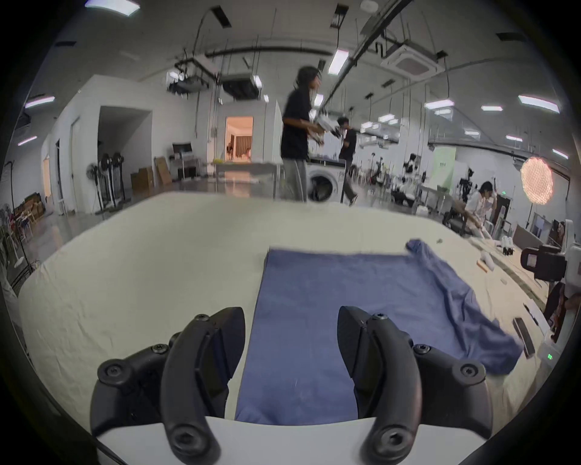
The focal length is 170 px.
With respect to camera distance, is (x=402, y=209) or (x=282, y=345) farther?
(x=402, y=209)

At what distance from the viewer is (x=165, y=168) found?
4156mm

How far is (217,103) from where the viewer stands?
5012mm

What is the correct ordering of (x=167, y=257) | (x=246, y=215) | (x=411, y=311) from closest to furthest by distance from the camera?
(x=411, y=311) < (x=167, y=257) < (x=246, y=215)

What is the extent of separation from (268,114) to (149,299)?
7.104 m

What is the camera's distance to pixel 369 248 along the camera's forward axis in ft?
1.734

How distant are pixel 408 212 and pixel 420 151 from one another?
3878mm

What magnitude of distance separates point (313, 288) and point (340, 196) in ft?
6.248

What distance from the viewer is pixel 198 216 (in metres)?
0.646

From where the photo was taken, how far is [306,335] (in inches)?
9.63

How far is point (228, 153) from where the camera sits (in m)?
6.295

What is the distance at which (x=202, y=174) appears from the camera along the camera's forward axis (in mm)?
5559

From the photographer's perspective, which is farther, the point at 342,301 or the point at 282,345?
the point at 342,301

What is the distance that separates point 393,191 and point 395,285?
508.4 cm

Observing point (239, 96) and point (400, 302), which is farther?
point (239, 96)

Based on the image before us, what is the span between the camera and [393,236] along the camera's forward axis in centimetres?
64.4

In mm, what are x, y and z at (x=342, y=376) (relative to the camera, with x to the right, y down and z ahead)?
(72, 203, 179)

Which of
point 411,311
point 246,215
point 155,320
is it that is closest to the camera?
point 155,320

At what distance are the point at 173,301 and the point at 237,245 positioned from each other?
0.809ft

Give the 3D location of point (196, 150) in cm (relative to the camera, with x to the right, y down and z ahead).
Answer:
(-349.5, -308.9, 528.7)

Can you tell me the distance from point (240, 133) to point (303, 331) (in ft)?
24.489

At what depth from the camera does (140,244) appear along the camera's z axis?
40.8 cm

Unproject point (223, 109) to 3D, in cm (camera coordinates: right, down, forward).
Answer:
(-265.4, -487.1, 528.1)
